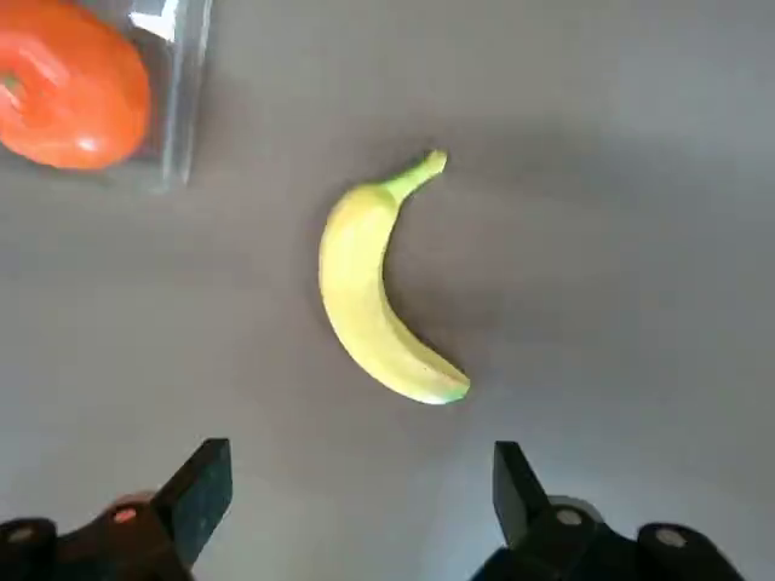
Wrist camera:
Input: Along the gripper's pointing direction, how far is the fingertip plane from the orange near (67, 79)?
Output: About 6.3 cm.
Input: Is the orange near (67, 79) sitting left or right of the fingertips?
Output: Left.
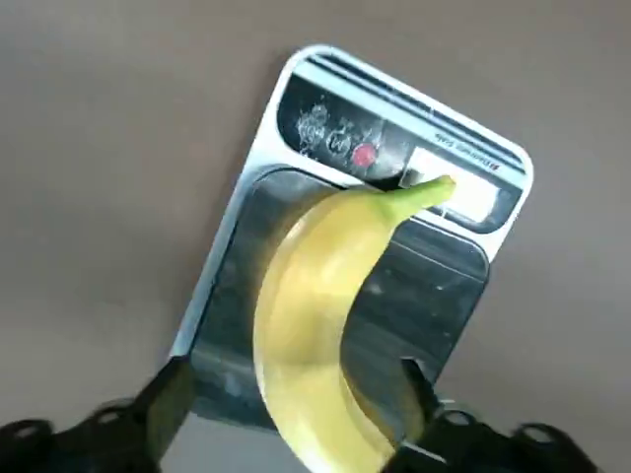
Input: Along the gripper's pointing direction, how far is the fingertip plane from the banana near (316, 326)?
Output: About 1.4 cm.
